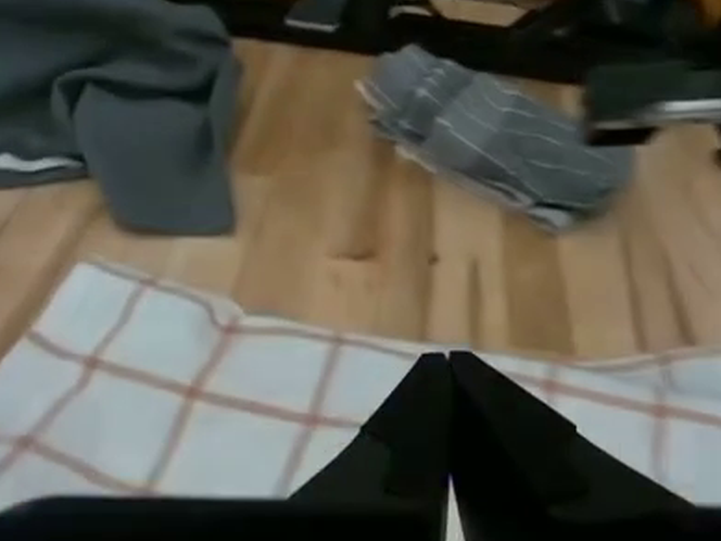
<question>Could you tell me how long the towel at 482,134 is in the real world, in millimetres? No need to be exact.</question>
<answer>My estimate is 217 mm.</answer>
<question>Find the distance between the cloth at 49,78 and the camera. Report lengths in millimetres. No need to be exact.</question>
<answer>449 mm or so.</answer>
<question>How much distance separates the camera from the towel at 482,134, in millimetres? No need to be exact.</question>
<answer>The camera is 462 mm from the towel at 482,134.</answer>
